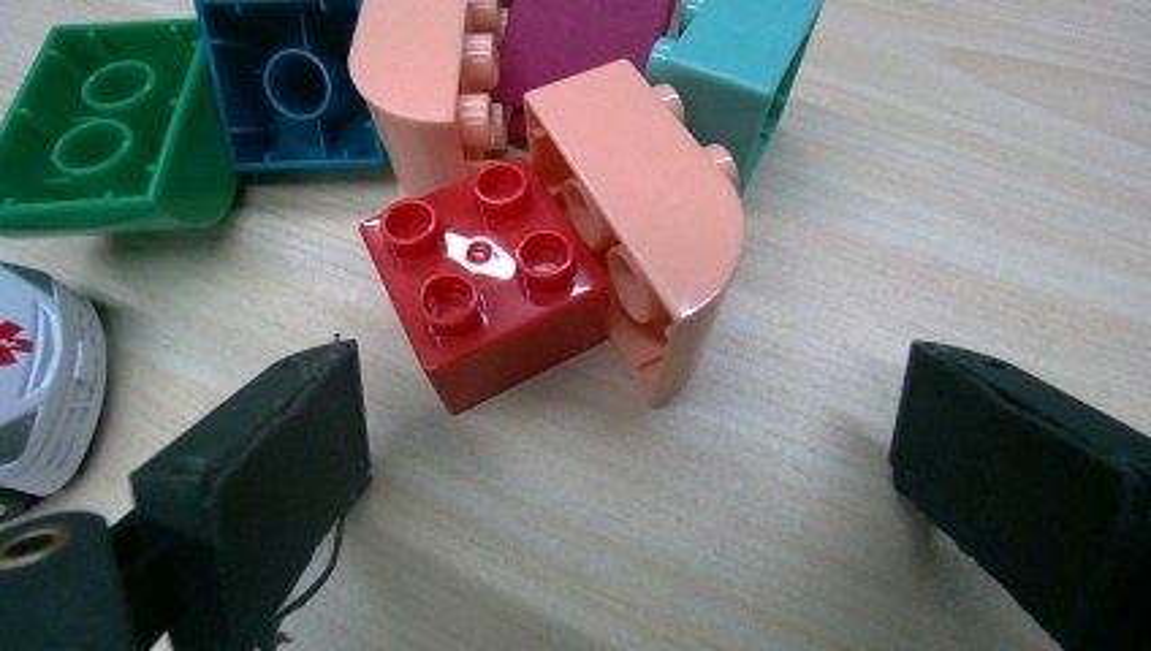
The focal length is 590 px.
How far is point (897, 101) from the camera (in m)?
0.139
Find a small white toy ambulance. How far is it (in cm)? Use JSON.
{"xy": [52, 356], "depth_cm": 9.4}
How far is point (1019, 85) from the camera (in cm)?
14.1
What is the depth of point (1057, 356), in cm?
10.7
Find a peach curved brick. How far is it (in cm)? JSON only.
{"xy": [644, 183], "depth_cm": 8.6}
